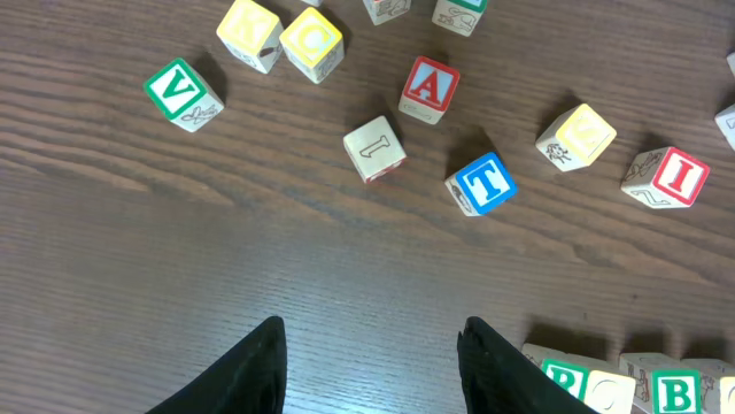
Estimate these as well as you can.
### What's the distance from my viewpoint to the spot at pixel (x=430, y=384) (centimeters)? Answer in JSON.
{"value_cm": 25.6}

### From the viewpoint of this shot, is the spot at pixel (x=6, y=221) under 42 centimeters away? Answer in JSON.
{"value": true}

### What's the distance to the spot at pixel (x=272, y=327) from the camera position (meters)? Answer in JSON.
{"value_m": 0.086}

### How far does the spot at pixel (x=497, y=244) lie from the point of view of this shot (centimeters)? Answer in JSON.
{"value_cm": 26.1}

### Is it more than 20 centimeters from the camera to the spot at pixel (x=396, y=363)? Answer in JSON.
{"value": true}

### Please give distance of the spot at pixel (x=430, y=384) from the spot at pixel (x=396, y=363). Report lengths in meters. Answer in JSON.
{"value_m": 0.027}

